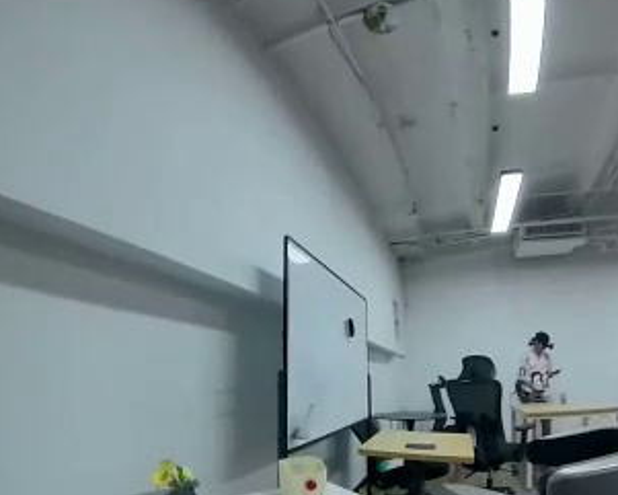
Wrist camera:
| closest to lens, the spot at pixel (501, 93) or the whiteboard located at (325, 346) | The whiteboard located at (325, 346) |
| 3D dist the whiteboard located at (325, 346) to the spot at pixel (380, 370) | 2.31 m |
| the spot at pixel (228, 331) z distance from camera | 1.33 m |
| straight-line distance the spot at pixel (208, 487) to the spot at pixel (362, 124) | 2.90 m |
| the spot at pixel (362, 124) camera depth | 2.78 m |
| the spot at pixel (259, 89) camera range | 1.84 m |
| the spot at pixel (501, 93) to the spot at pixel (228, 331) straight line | 2.99 m |
